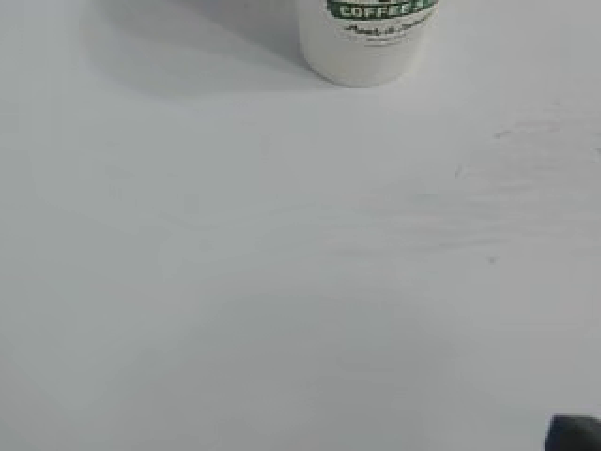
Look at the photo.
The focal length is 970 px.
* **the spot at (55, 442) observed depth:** 36.0cm.
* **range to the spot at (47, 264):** 39.8cm.
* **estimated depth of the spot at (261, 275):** 40.3cm.
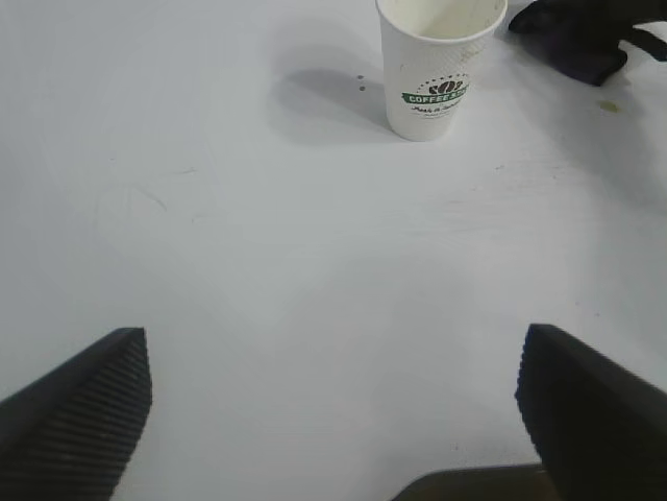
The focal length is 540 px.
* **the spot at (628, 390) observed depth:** 9.0cm.
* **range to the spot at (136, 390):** 11.5cm.
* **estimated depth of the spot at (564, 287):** 38.6cm.
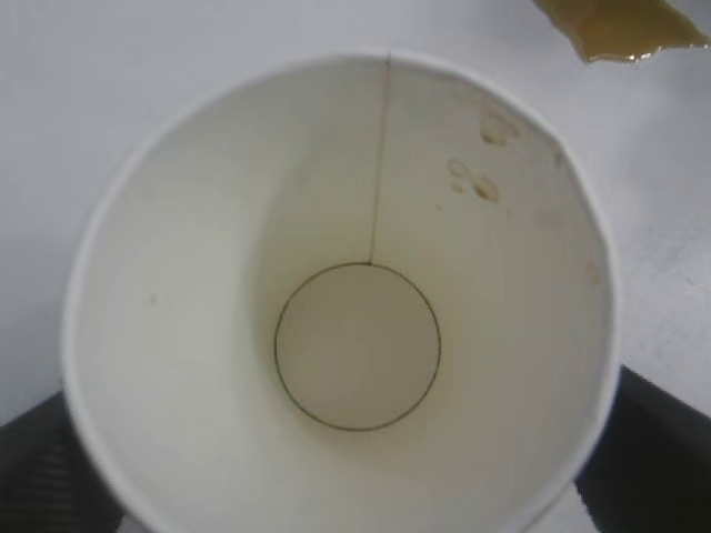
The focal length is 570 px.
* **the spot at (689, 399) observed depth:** 19.7cm.
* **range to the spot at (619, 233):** 21.1cm.
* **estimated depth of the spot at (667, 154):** 21.7cm.
